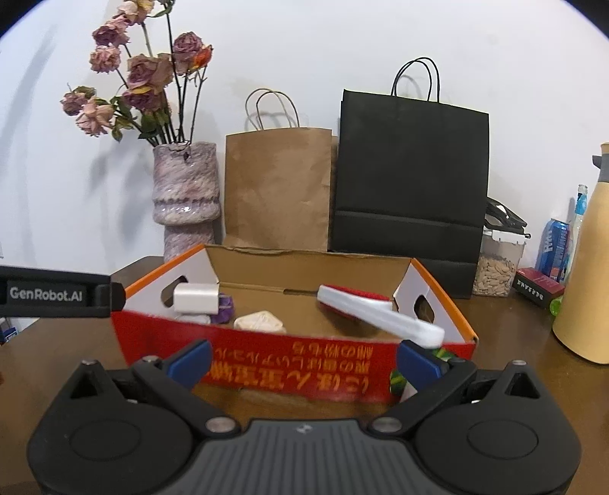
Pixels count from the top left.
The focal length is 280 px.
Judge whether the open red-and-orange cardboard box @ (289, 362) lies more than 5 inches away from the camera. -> Yes.
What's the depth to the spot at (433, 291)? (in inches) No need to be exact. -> Depth: 12 inches.
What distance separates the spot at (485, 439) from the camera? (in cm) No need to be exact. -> Somewhere near 4 centimeters.
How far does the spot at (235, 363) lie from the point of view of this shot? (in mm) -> I'd estimate 215 millimeters.
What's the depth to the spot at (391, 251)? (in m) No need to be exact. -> Its depth is about 0.43 meters.
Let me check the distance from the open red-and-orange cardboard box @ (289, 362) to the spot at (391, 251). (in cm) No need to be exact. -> Roughly 29 centimeters in a straight line.
